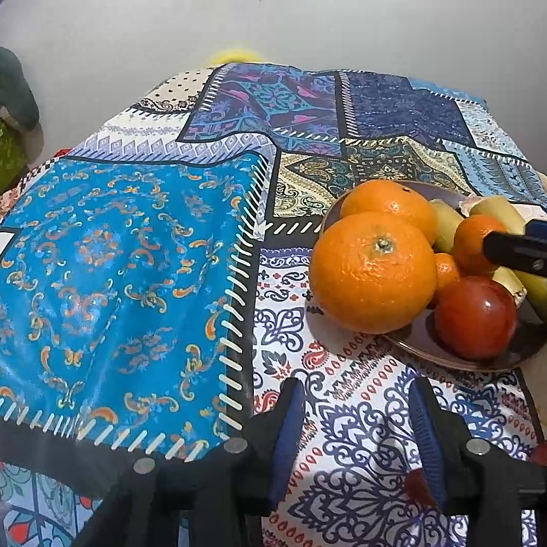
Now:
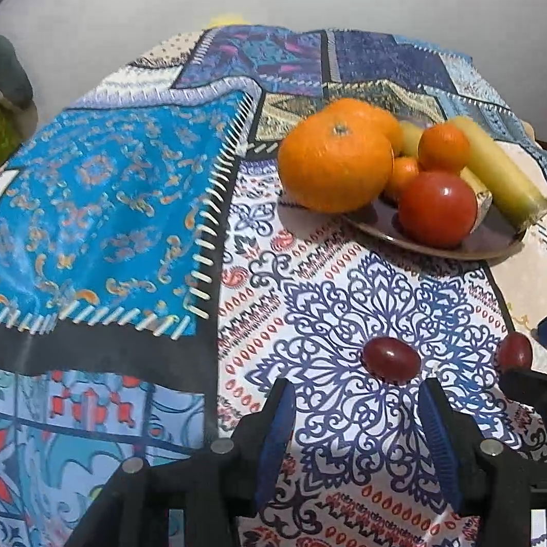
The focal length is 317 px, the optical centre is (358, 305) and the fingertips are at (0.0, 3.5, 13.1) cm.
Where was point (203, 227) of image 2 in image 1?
[226, 342]
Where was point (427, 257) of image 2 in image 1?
[464, 371]
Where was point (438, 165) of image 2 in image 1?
[477, 267]
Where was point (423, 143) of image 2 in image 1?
[461, 240]
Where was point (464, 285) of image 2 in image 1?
[497, 394]
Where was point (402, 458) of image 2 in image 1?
out of view
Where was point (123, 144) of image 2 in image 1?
[127, 217]
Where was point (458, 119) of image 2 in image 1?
[489, 198]
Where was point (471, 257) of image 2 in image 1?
[506, 367]
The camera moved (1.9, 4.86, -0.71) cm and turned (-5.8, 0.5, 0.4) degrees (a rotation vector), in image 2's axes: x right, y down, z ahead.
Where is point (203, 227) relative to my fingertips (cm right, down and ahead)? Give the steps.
In image 1: (226, 342)
Lens distortion: too large to triangulate
Depth ≈ 16.5 cm
Right of the camera ≈ -9.1 cm
Down from the camera ≈ -4.6 cm
From the fingertips = (right, down, depth) − fingertips = (-9.1, -4.6, 16.5) − (0.0, 3.5, 13.1) = (-9.1, -8.1, 3.4) cm
Between the fingers? no
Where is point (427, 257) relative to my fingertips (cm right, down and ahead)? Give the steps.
In image 1: (464, 371)
Lens distortion: small
Without the rotation = (464, 371) rotated by (5.8, -0.5, -0.4) degrees = (460, 337)
Disparity in y = 337 − 257 = 80 px
Pixels from centre = 337 − 305 = 32 px
Depth = (focal length × move down − pixels from centre × move ahead) ÷ disparity = (317 × 4.86 − 32 × (-0.71)) ÷ 80 = (1540.62 − (-22.72)) ÷ 80 = 1563.34 ÷ 80 = 19.5 cm
Right of the camera = (x − centre x) × depth ÷ focal length = (427 − 358) × 19.5 ÷ 317 = 4.2 cm
Down from the camera = (y − centre y) × depth ÷ focal length = (257 − 305) × 19.5 ÷ 317 = -3.0 cm
From the fingertips = (right, down, depth) − fingertips = (4.2, -3.0, 19.5) − (0.0, 3.5, 13.1) = (4.2, -6.5, 6.4) cm
Between the fingers? no
